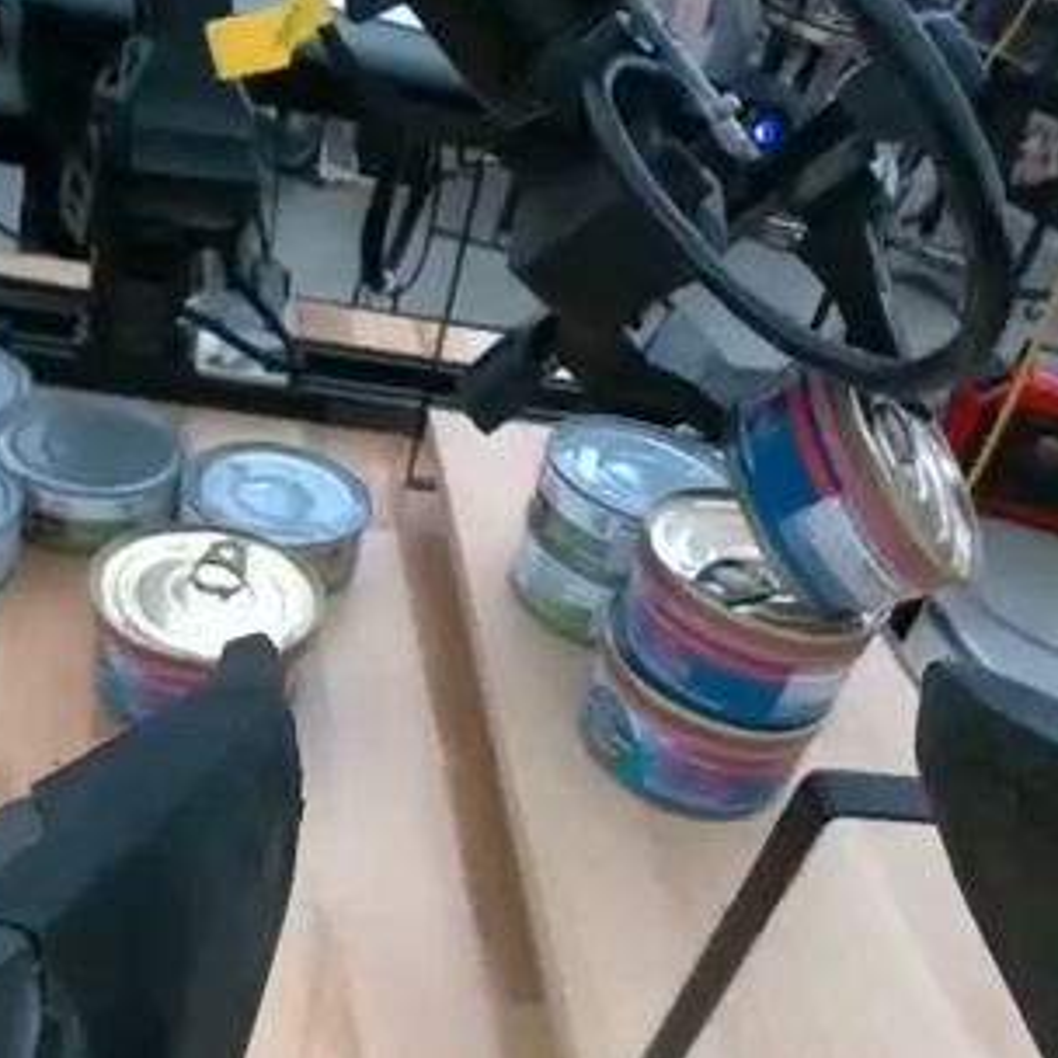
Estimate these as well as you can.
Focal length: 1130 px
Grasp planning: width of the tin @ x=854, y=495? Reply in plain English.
That'd be about 6.2 cm.
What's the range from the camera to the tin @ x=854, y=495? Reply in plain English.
It's 30.5 cm away.
